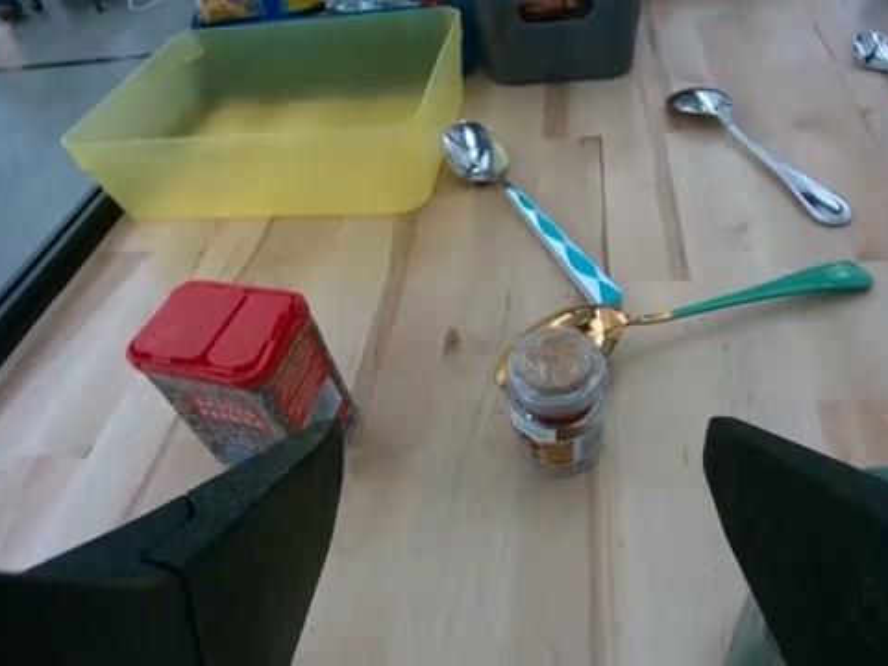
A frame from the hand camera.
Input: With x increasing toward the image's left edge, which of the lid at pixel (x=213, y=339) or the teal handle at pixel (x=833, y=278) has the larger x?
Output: the lid
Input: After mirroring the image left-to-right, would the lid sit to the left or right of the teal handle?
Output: right
